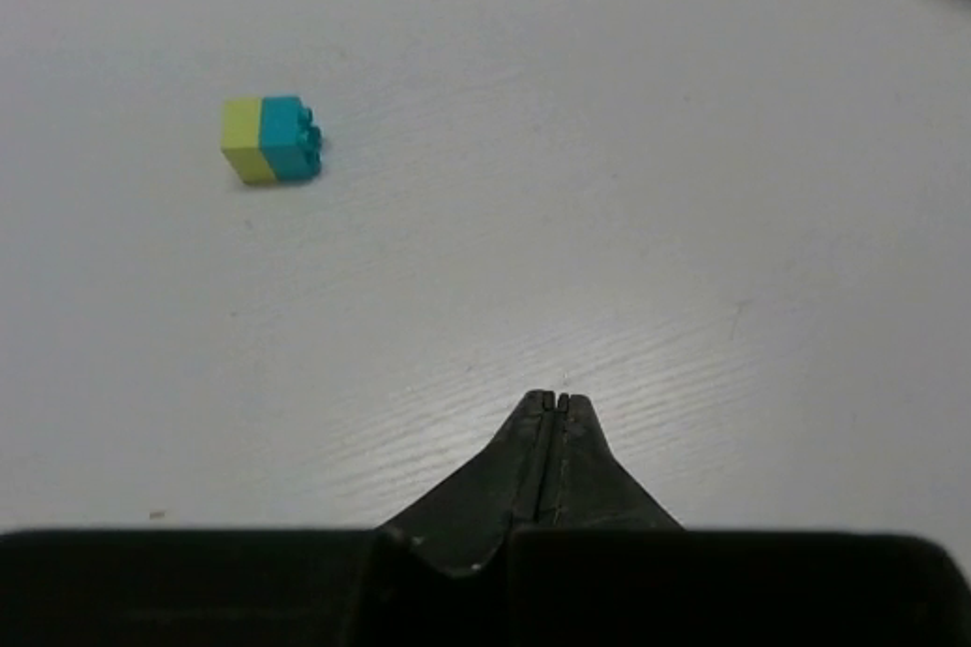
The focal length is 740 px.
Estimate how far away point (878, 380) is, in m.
0.372
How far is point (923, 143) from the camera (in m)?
0.429
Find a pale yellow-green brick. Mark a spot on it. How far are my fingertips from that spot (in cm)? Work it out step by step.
Where the fingertips would meet: at (558, 408), depth ≈ 14.9 cm
Pale yellow-green brick: at (244, 113), depth ≈ 38.1 cm
Forward = object depth − fingertip depth = 38.1 − 14.9 = 23.2 cm
Right of the fingertips ≈ -17.2 cm
Down from the fingertips ≈ -12.8 cm
Straight-line distance = √(forward² + right² + down²) = √(23.2² + (-17.2)² + (-12.8)²) = 31.6 cm
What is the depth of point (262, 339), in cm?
36.9
